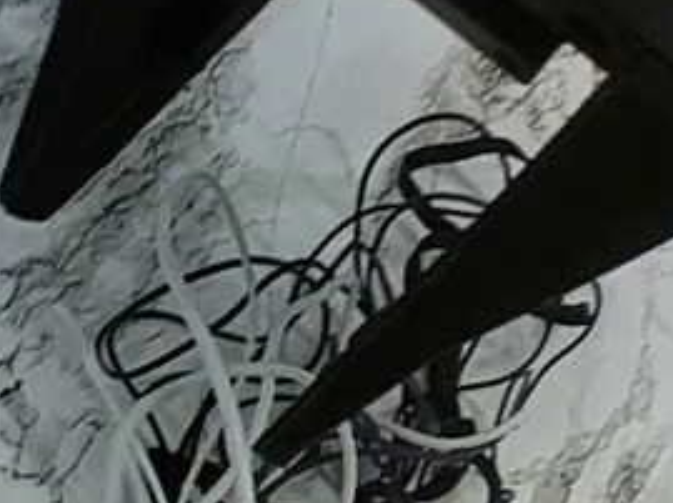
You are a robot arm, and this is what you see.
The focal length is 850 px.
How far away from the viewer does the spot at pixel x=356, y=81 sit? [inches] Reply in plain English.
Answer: The spot at pixel x=356, y=81 has a depth from the camera of 12.3in.
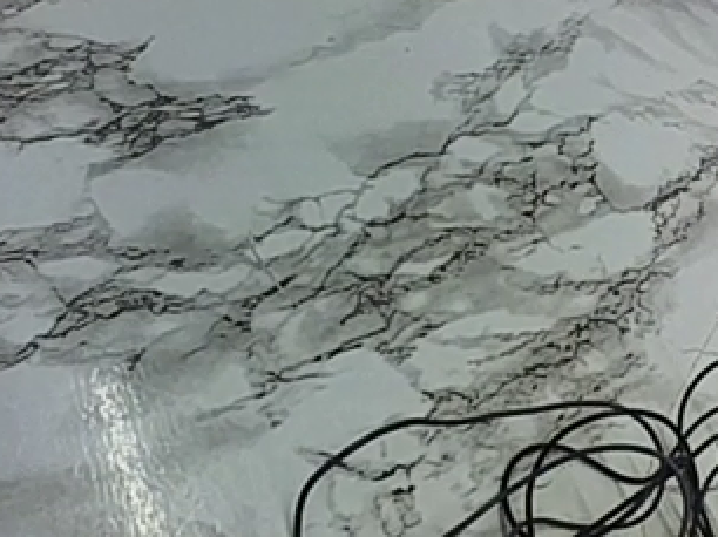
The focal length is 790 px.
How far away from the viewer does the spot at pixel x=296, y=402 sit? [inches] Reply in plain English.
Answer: The spot at pixel x=296, y=402 has a depth from the camera of 9.0in.
